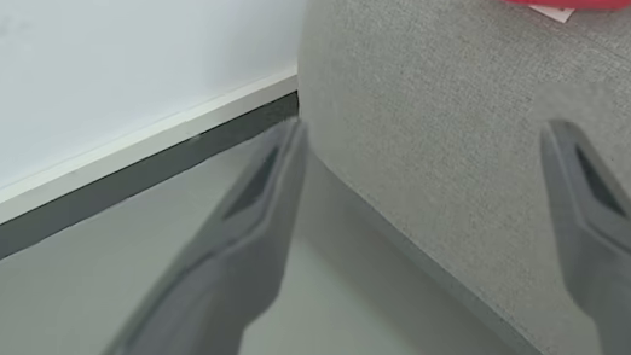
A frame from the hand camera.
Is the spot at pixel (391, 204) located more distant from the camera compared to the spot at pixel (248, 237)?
Yes
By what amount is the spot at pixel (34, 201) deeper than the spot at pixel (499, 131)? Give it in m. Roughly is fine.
About 0.24m
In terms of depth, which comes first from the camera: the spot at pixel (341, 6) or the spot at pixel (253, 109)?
The spot at pixel (341, 6)
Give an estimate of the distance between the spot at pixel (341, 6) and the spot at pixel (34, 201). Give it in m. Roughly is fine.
About 0.35m
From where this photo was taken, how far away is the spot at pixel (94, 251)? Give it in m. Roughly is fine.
About 0.60m
